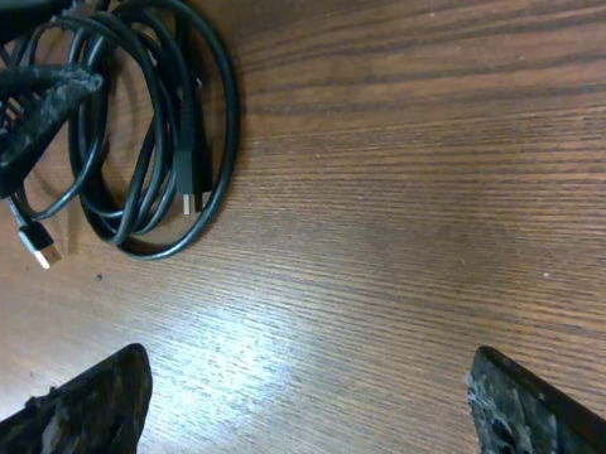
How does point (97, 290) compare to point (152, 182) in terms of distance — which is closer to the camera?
point (152, 182)

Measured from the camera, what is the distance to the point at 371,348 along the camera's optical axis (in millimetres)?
158

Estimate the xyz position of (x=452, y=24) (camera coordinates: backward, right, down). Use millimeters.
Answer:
(-136, 50, -68)

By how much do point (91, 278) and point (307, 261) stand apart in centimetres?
18.2

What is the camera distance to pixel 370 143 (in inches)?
6.11

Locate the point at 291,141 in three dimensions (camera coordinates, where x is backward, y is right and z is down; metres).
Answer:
(-0.177, -0.005, -0.037)

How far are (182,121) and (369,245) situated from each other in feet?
0.37

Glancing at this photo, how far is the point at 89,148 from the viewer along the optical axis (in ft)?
0.85

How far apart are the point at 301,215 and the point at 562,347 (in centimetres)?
10.4

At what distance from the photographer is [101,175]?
26.7 centimetres

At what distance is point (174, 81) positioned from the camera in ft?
0.69

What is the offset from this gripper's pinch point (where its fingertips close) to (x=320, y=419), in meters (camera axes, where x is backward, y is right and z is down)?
(-0.079, 0.006, 0.047)

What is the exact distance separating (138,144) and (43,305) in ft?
0.58

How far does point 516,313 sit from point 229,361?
13.6cm

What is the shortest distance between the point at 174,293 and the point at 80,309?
11.1cm

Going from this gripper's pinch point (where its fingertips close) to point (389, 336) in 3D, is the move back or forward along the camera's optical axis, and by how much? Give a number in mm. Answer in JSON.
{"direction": "forward", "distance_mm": 59}

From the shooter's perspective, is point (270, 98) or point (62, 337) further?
point (62, 337)

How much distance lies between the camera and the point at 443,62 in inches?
5.44

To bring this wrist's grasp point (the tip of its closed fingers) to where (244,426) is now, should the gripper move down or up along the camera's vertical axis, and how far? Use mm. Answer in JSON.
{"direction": "down", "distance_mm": 64}

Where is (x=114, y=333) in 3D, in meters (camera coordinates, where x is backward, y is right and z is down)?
(-0.267, -0.122, 0.069)

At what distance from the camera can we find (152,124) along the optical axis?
21.7 cm

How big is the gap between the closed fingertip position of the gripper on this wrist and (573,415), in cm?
5.2

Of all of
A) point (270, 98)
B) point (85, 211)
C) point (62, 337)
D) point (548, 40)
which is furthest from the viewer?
point (62, 337)

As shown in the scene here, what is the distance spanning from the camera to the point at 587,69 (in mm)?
114

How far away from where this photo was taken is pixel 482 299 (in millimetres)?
134

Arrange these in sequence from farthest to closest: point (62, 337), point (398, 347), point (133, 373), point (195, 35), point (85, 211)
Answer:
point (62, 337), point (85, 211), point (195, 35), point (398, 347), point (133, 373)

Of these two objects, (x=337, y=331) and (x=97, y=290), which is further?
(x=97, y=290)
